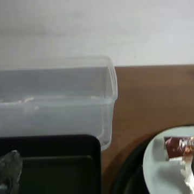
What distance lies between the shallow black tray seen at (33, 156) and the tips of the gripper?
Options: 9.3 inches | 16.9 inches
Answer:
9.3 inches
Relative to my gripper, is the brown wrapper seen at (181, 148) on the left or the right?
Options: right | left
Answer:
right
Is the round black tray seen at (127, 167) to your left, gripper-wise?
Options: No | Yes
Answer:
No
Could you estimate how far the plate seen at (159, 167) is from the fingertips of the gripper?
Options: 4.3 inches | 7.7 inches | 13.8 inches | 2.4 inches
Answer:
7.7 inches
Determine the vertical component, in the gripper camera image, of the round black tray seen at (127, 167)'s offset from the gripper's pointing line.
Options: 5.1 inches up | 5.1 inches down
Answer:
5.1 inches down
